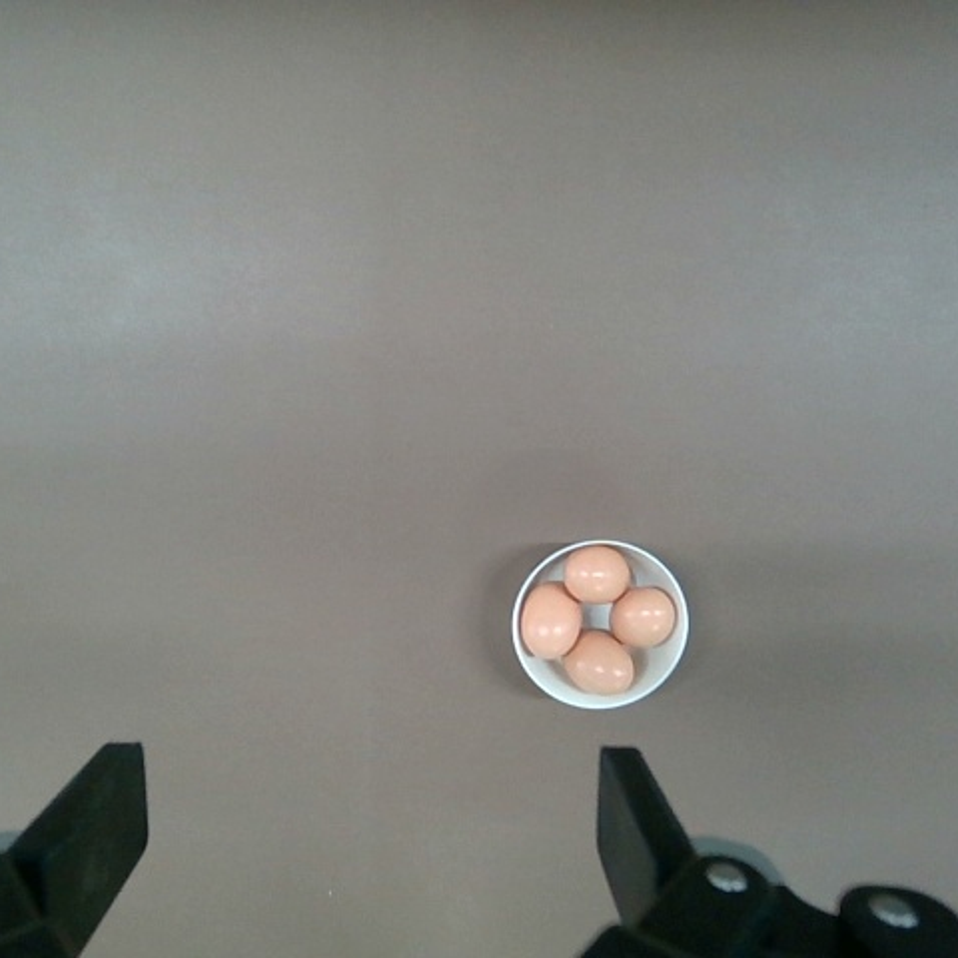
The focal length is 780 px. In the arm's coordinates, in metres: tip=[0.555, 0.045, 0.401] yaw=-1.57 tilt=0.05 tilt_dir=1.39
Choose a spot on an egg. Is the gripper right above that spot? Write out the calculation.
Egg: at (551, 613)
Going straight down, the gripper lands at: (437, 505)
Gap right in the picture ≈ 0.078 m
Gap up in the picture ≈ -0.069 m
Picture right, in the arm's axes = (cos(yaw), sin(yaw)) = (cos(-1.57), sin(-1.57)) = (0.001, -1.000)
Picture up, in the arm's axes = (-sin(yaw), cos(yaw)) = (1.000, 0.001)
Move = gap right · picture right + gap up · picture up = 0.078 · (0.001, -1.000) + (-0.069) · (1.000, 0.001) = (-0.069, -0.078) m
Goal = tip + move = (0.555, 0.045) + (-0.069, -0.078) = (0.486, -0.033) m
Distance to move = √((-0.069)² + (-0.078)²) = 0.104 m
Lined up (within 0.02 m)? 0.104 ≥ 0.02, so no
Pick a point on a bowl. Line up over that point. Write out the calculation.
Bowl: at (653, 663)
Going straight down, the gripper lands at: (437, 505)
Gap right in the picture ≈ 0.149 m
Gap up in the picture ≈ -0.107 m
Picture right, in the arm's axes = (cos(yaw), sin(yaw)) = (cos(-1.57), sin(-1.57)) = (0.001, -1.000)
Picture up, in the arm's axes = (-sin(yaw), cos(yaw)) = (1.000, 0.001)
Move = gap right · picture right + gap up · picture up = 0.149 · (0.001, -1.000) + (-0.107) · (1.000, 0.001) = (-0.107, -0.149) m
Goal = tip + move = (0.555, 0.045) + (-0.107, -0.149) = (0.448, -0.104) m
Distance to move = √((-0.107)² + (-0.149)²) = 0.183 m
Lined up before the move (within 0.02 m)? 0.183 ≥ 0.02, so no
